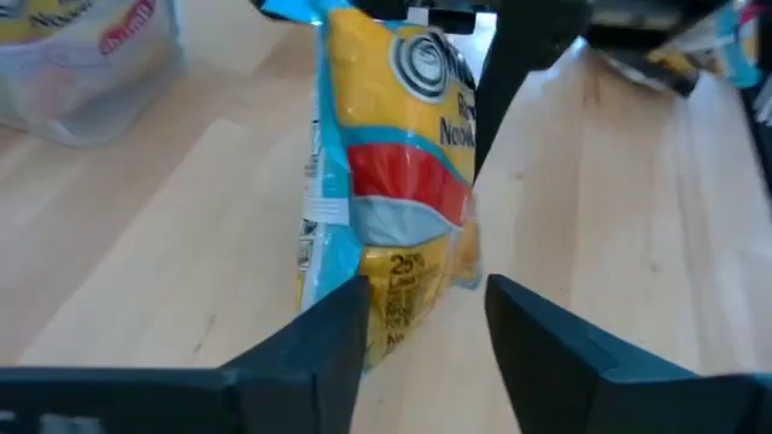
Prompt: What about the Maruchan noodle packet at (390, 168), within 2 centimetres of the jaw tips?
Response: no

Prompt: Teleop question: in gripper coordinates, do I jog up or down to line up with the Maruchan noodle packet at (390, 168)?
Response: up

